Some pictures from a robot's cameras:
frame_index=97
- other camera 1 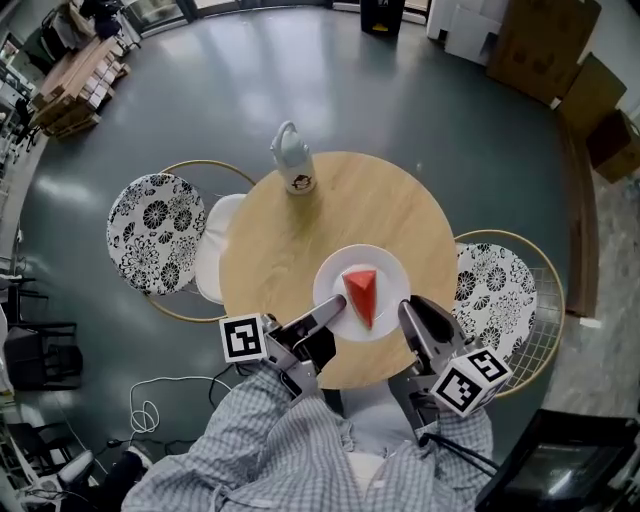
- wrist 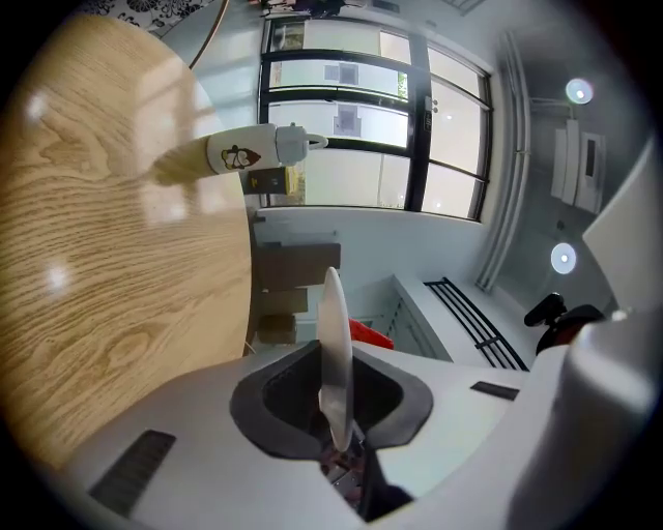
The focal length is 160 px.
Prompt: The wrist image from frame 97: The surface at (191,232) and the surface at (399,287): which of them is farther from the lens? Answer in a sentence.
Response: That would be the surface at (399,287).

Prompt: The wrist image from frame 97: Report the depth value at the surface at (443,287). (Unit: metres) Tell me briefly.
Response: Somewhere near 2.68 m.

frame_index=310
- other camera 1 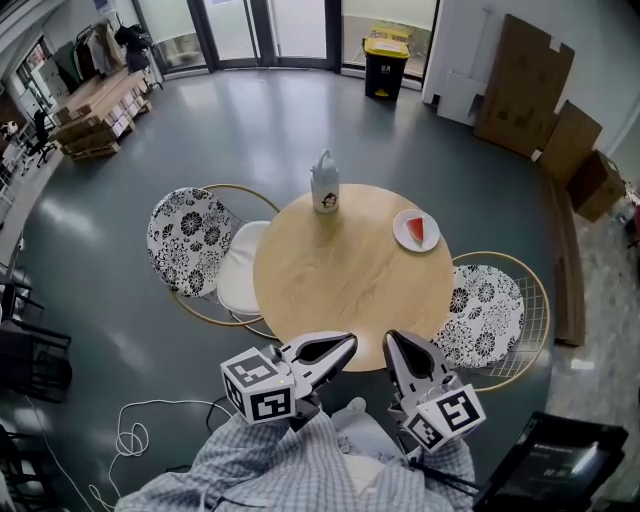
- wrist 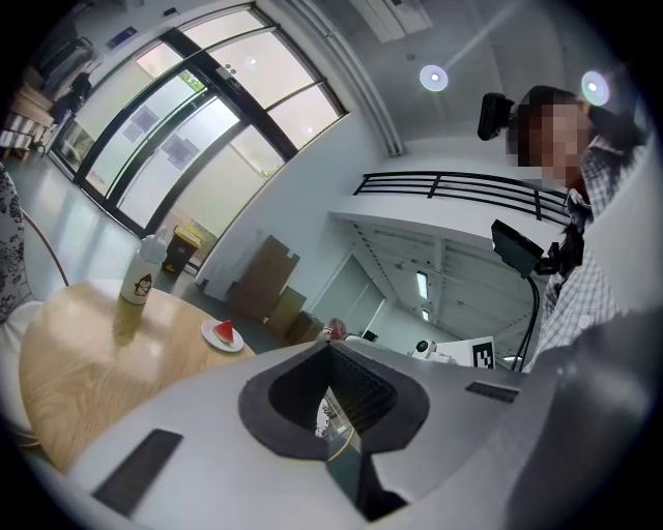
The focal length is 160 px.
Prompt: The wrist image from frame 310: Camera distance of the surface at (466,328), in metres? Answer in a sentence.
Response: The camera is 3.33 m from the surface at (466,328).

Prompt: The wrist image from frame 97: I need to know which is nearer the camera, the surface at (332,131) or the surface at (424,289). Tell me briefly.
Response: the surface at (332,131)

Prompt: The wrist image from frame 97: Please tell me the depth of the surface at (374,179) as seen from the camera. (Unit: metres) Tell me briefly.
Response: Around 2.26 m.

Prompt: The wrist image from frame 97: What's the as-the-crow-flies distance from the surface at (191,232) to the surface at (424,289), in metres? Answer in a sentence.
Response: The distance is about 2.85 m.

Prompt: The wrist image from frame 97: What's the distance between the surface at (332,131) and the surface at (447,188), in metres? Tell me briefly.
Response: Around 2.26 m, point to point.

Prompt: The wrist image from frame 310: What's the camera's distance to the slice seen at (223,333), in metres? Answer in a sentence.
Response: It's 0.41 m away.

